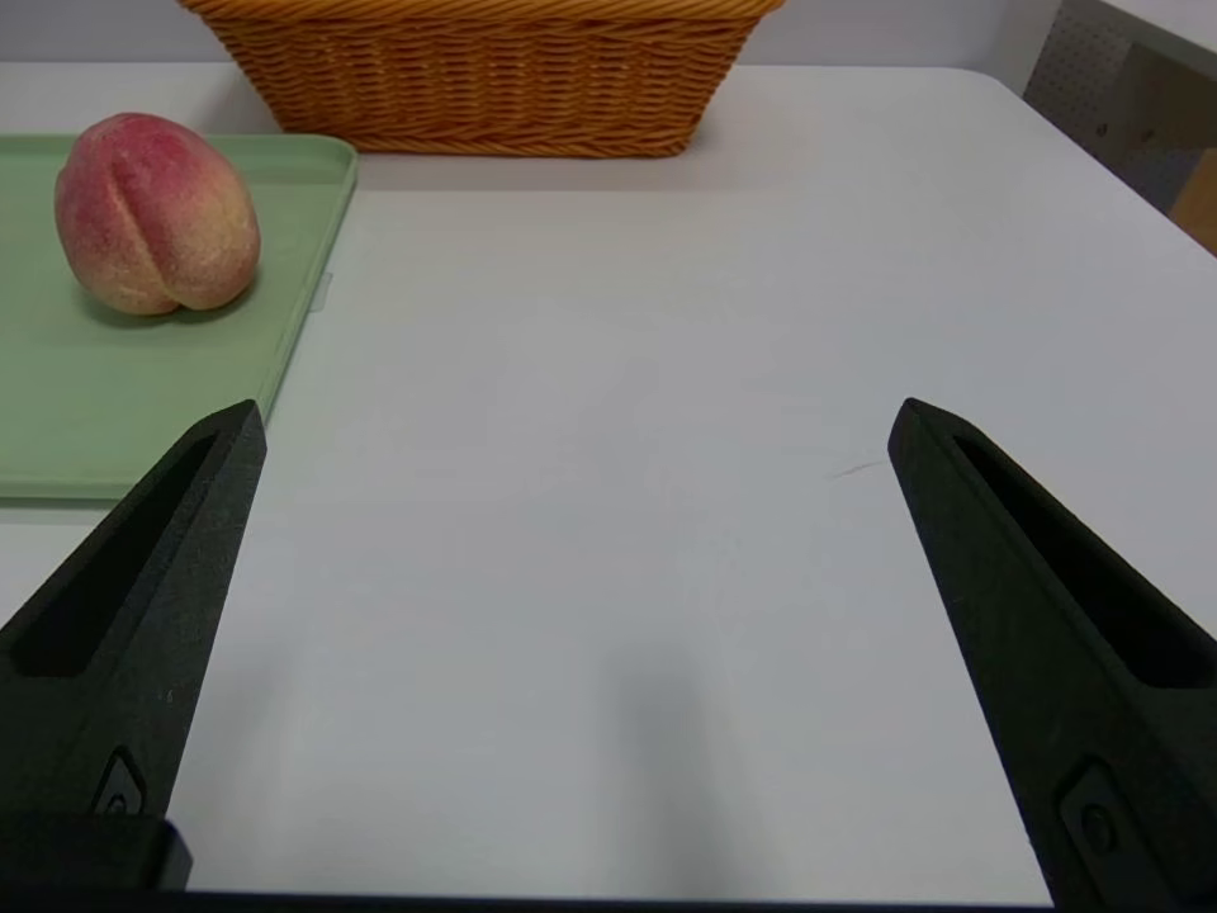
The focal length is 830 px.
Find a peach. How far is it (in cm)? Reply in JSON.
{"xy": [156, 207], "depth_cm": 28.9}
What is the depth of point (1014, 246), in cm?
38.1
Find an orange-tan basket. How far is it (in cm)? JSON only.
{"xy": [465, 77], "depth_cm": 41.5}
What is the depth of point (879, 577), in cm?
23.8
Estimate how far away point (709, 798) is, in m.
0.19
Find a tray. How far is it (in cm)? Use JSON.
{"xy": [20, 394], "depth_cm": 29.6}
